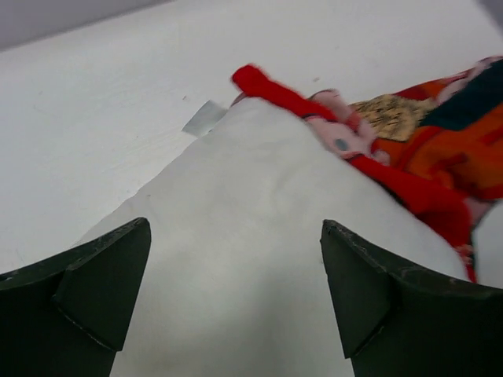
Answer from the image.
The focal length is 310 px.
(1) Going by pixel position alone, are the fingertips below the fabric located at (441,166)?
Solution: yes
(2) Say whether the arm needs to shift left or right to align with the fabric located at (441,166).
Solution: right
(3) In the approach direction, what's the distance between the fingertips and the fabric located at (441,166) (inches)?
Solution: 8.2 in
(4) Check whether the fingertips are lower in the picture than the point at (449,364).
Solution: no
